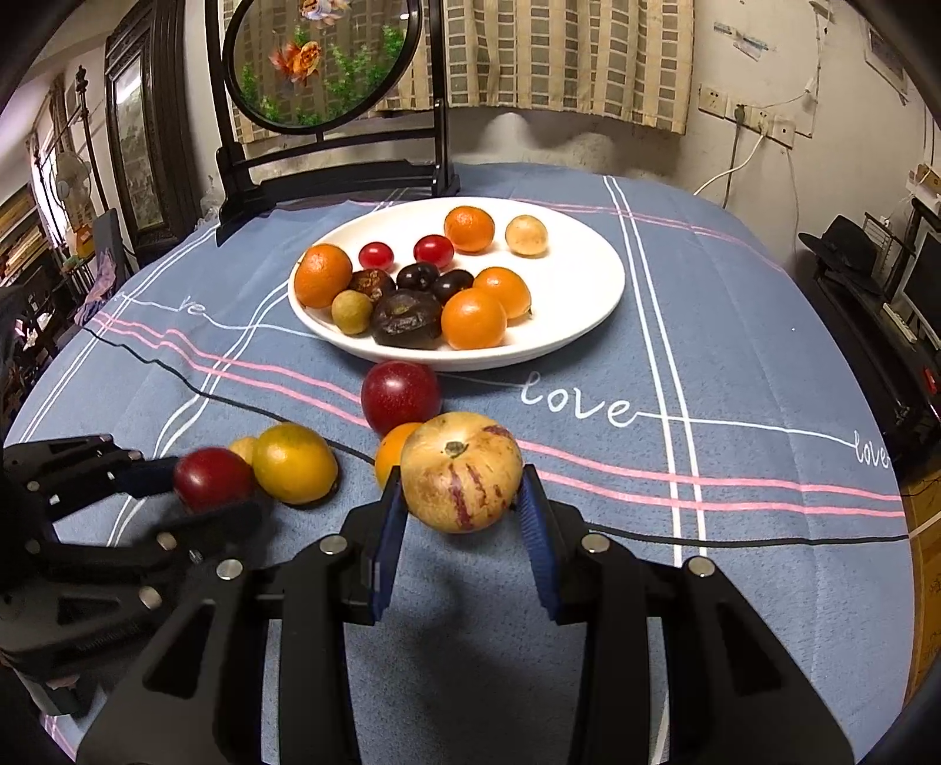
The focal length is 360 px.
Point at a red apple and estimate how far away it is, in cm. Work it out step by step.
Location: (400, 391)
Edges: (361, 406), (437, 380)
Size in the image = sqrt((437 - 361)**2 + (406 - 380)**2) = 80 px
Real size ~ 3.9 cm
Depth = focal length * real size / size in the image = 360 * 3.9 / 80 = 17.6 cm
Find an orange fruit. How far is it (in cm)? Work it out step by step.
Location: (471, 317)
Edges: (441, 318), (506, 318)
Size in the image = 506 - 441 = 65 px
Real size ~ 3.6 cm
Depth = focal length * real size / size in the image = 360 * 3.6 / 65 = 19.9 cm
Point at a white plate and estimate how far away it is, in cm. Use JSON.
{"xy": [576, 282], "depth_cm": 26.1}
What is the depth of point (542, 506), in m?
0.09
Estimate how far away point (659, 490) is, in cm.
15.1
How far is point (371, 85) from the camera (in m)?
0.32
